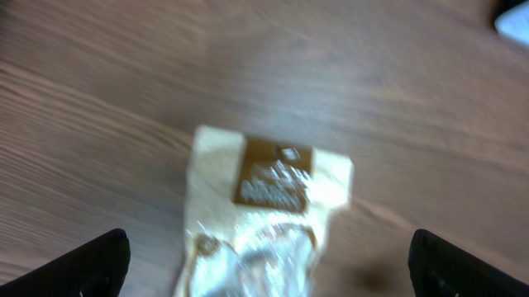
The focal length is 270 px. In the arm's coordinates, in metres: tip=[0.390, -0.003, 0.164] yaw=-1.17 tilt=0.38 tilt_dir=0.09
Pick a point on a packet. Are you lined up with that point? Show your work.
Packet: pixel (269, 186)
Spot straight below the gripper: (243, 167)
Offset right in the image ≈ 0.025 m
Offset up in the image ≈ -0.019 m
Image right, in the arm's axes = (cos(yaw), sin(yaw)) = (cos(-1.17), sin(-1.17)) = (0.390, -0.921)
Image up, in the arm's axes = (-sin(yaw), cos(yaw)) = (0.921, 0.390)
Move = offset right * image right + offset up * image up = 0.025 * (0.390, -0.921) + (-0.019) * (0.921, 0.390) = (-0.008, -0.030) m
Target = tip + move = (0.390, -0.003) + (-0.008, -0.030) = (0.382, -0.033) m
Length of the move = sqrt((-0.008)^2 + (-0.030)^2) = 0.031 m
Lined up (within 0.02 m)? 0.031 >= 0.02, so no
